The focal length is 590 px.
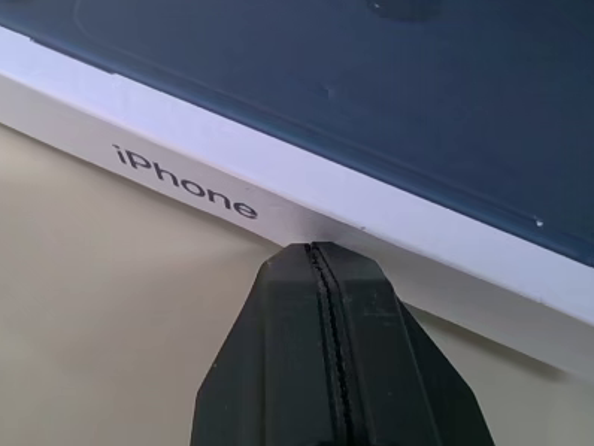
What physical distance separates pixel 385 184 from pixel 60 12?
0.06 meters

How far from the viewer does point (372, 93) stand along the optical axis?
93mm

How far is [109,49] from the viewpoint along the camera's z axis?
9.3cm

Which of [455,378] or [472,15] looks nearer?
[455,378]

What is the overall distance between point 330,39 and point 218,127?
0.080 ft

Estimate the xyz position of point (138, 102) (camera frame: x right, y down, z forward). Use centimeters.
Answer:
(-2.5, -1.9, 9.0)

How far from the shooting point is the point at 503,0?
10.1 cm

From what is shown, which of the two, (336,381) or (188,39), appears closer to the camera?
(336,381)

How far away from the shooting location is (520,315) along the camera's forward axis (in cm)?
8.8

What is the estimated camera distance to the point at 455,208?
86 mm

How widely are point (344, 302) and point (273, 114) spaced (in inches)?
1.31

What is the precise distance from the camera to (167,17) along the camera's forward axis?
96 millimetres

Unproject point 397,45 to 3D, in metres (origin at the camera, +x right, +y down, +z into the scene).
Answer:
(0.016, -0.029, 0.097)

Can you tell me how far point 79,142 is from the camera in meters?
0.10

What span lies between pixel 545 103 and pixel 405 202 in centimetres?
2.9

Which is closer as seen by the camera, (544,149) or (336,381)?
(336,381)

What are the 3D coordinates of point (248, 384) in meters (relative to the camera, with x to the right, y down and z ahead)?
(-0.005, 0.018, 0.065)

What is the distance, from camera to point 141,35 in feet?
0.31

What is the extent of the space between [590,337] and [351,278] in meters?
0.04

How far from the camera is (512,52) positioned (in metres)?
0.10
